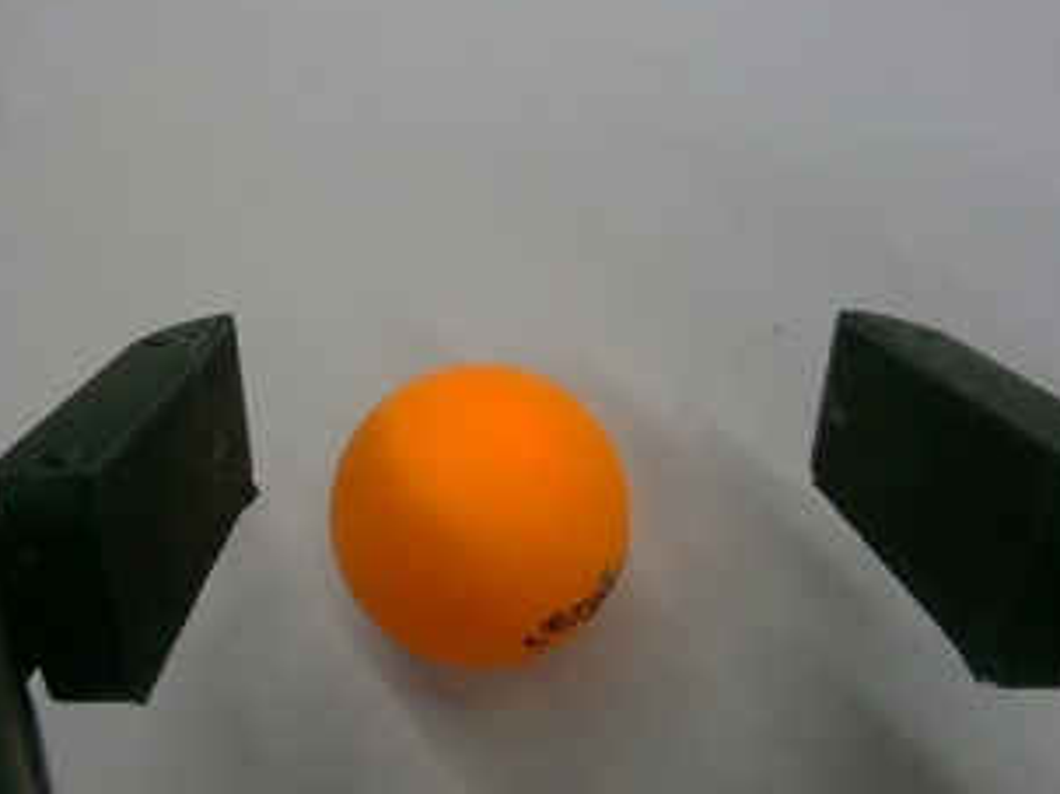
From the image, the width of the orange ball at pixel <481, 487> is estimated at 3.7 cm.
